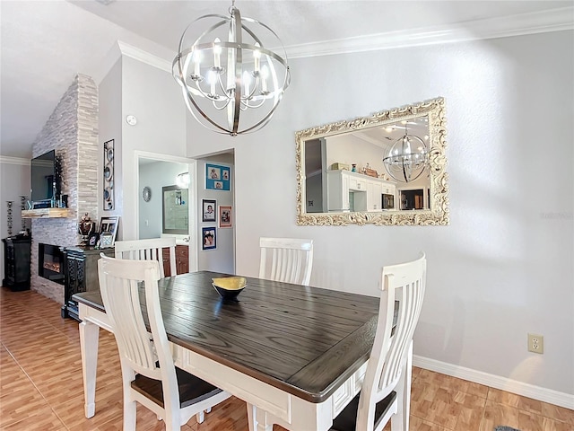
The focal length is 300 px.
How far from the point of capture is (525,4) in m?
1.91

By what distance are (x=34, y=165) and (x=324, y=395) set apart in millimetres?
6092

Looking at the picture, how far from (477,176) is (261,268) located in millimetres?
1764

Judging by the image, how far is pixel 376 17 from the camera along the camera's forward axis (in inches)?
91.8

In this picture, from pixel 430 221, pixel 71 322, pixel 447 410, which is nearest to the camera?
pixel 447 410

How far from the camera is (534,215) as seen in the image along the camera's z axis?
2018mm

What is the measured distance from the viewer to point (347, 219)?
9.17ft

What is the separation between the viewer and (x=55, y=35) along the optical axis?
346 centimetres

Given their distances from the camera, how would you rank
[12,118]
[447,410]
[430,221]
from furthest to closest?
[12,118], [430,221], [447,410]

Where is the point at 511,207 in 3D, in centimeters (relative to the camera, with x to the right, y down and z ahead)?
(155, -5, 209)

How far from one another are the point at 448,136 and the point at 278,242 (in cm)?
154

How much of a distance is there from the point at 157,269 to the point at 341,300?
1003mm

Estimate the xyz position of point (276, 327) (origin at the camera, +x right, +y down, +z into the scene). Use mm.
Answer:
(-45, 488, 1324)

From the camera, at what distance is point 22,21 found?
10.6 feet

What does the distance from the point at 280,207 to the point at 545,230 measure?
2.20 meters

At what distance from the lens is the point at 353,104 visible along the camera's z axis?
2.75 m

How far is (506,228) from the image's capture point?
210cm

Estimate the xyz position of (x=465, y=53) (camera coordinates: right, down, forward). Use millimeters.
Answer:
(1315, -1190, 2227)

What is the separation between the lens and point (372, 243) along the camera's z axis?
2.66 m

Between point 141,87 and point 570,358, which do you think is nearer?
point 570,358

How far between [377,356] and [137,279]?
962 millimetres

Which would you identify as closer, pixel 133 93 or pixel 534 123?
pixel 534 123

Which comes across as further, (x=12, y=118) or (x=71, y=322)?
(x=12, y=118)
